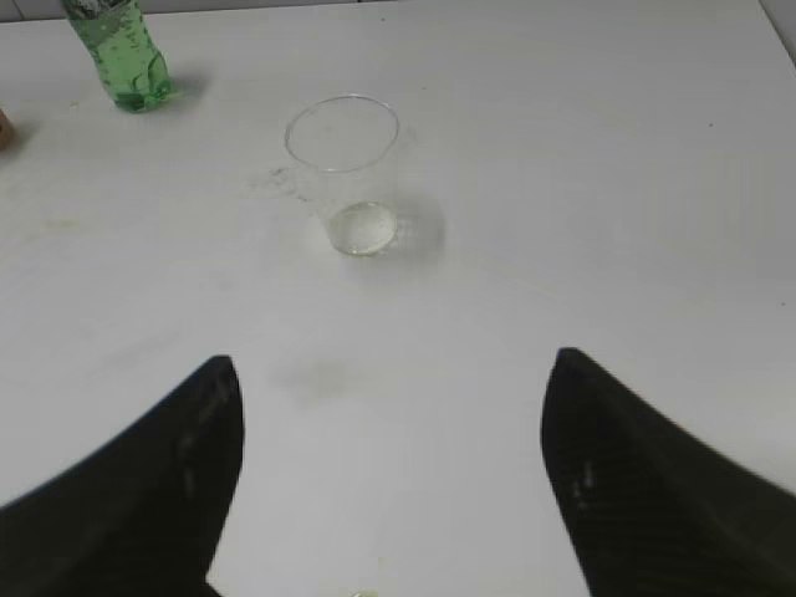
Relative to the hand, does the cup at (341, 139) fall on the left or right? left
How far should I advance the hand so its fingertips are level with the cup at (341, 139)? approx. 31.8cm
